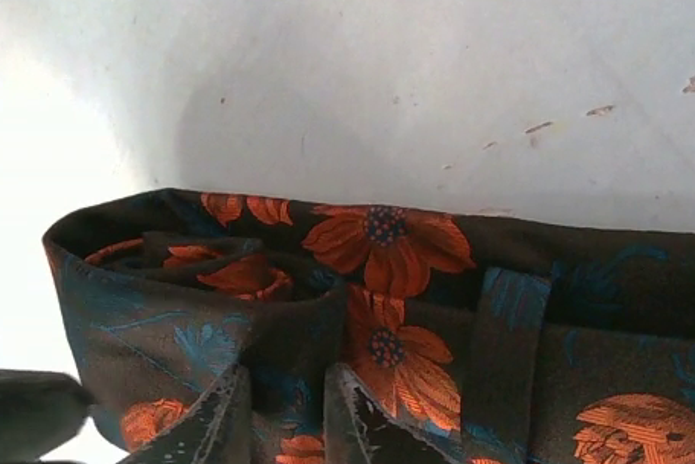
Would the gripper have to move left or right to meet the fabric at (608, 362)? right
